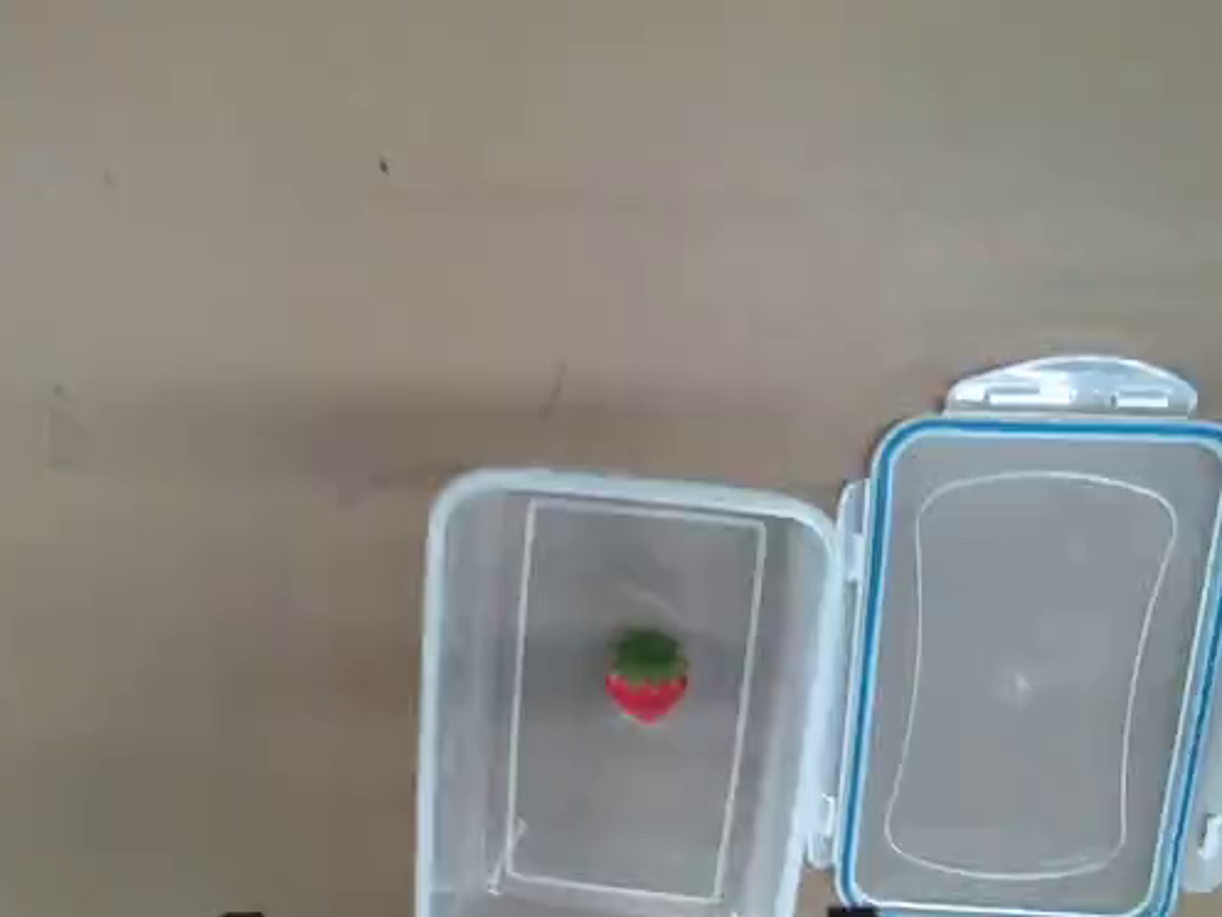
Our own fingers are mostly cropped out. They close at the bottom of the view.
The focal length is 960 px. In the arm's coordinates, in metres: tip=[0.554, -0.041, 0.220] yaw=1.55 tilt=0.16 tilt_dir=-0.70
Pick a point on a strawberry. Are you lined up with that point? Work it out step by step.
Strawberry: pixel (646, 681)
Where the gripper would land: (645, 590)
Gap right in the image: about 0.002 m
Gap up in the image: about -0.028 m
Image right, in the arm's axes = (cos(yaw), sin(yaw)) = (cos(1.55), sin(1.55)) = (0.021, 1.000)
Image up, in the arm's axes = (-sin(yaw), cos(yaw)) = (-1.000, 0.021)
Move = gap right * image right + gap up * image up = 0.002 * (0.021, 1.000) + (-0.028) * (-1.000, 0.021) = (0.028, 0.001) m
Target = tip + move = (0.554, -0.041) + (0.028, 0.001) = (0.582, -0.040) m
Length of the move = sqrt(0.028^2 + 0.001^2) = 0.028 m
Lined up (within 0.02 m)? 0.028 >= 0.02, so no
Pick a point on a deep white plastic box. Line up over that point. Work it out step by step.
Deep white plastic box: pixel (991, 693)
Where the gripper would land: (645, 590)
Gap right in the image: about 0.131 m
Gap up in the image: about -0.037 m
Image right, in the arm's axes = (cos(yaw), sin(yaw)) = (cos(1.55), sin(1.55)) = (0.021, 1.000)
Image up, in the arm's axes = (-sin(yaw), cos(yaw)) = (-1.000, 0.021)
Move = gap right * image right + gap up * image up = 0.131 * (0.021, 1.000) + (-0.037) * (-1.000, 0.021) = (0.040, 0.130) m
Target = tip + move = (0.554, -0.041) + (0.040, 0.130) = (0.594, 0.089) m
Length of the move = sqrt(0.040^2 + 0.130^2) = 0.136 m
Lined up before the move (within 0.02 m)? 0.136 >= 0.02, so no
